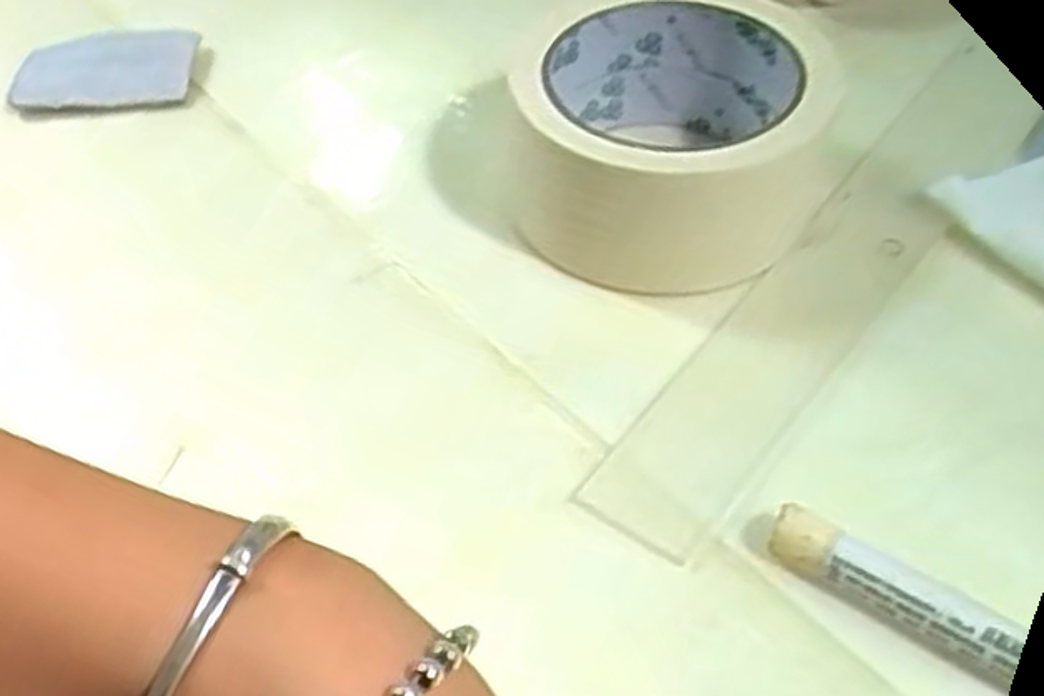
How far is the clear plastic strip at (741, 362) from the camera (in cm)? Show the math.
Endpoints: (935, 171), (625, 533)
Physical size ≈ 14.1 cm
Apparent size = √((935 − 625)² + (533 − 171)²) = 477 px
Focal length ≈ 1160 px
Depth = focal length × physical size / apparent size = 1160 × 14.1 / 477 = 34.3 cm
